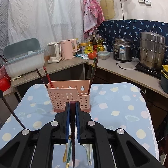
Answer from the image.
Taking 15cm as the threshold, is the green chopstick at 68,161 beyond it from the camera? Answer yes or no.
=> Yes.
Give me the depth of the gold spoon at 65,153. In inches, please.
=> About 10.5in.
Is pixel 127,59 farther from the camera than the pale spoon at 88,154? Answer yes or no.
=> Yes.
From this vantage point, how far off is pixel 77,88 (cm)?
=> About 44.2cm.
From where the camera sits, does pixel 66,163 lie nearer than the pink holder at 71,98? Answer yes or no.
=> Yes.
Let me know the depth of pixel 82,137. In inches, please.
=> About 2.5in.
